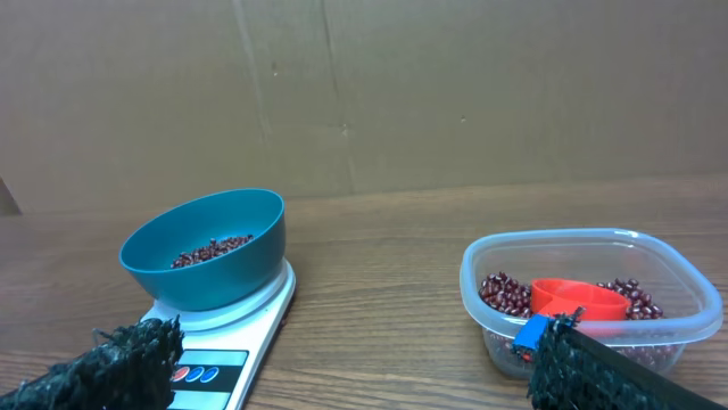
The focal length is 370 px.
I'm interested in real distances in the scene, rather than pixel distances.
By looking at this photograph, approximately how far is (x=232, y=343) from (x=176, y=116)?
485 mm

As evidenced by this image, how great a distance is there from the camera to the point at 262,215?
44.7cm

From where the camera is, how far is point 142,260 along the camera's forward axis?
15.24 inches

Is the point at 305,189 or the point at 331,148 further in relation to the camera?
the point at 305,189

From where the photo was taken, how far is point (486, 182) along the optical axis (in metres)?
0.601

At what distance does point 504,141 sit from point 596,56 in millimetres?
160

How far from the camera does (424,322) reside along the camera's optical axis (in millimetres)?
350

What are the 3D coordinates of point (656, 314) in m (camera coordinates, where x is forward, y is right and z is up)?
(0.277, 0.224, -0.084)

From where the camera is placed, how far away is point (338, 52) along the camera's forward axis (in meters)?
0.561

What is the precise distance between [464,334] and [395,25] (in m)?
0.425

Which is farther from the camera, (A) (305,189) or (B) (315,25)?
(A) (305,189)

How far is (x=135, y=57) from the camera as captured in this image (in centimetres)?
63.0

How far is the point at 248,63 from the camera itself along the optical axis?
1.953 ft

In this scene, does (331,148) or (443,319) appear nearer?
(443,319)

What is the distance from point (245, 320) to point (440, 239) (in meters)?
0.255

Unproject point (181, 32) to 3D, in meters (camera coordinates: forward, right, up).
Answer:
(0.596, -0.292, 0.278)

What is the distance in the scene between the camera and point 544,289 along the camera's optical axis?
294mm
